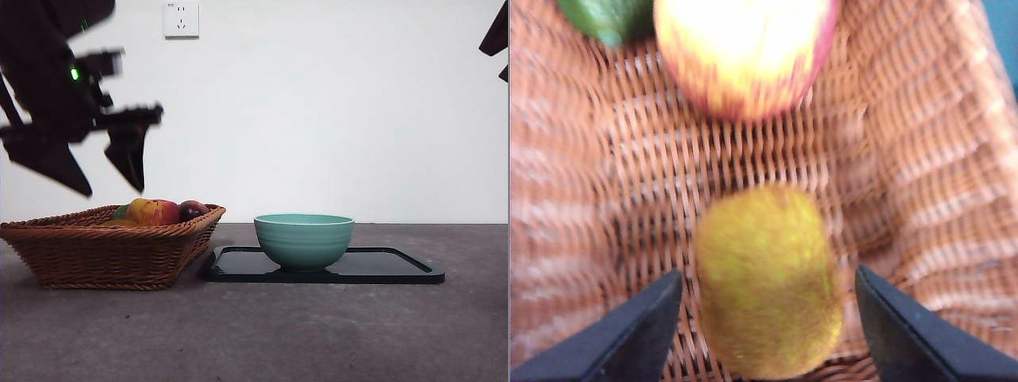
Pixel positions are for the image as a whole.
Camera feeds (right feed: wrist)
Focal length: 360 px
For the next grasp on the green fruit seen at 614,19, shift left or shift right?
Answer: left
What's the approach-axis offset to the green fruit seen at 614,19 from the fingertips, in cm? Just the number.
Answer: 6.3
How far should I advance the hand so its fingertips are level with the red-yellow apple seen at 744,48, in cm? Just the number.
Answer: 2.5
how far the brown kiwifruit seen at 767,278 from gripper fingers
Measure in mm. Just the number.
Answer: 5
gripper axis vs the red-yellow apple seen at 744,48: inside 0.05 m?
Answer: no
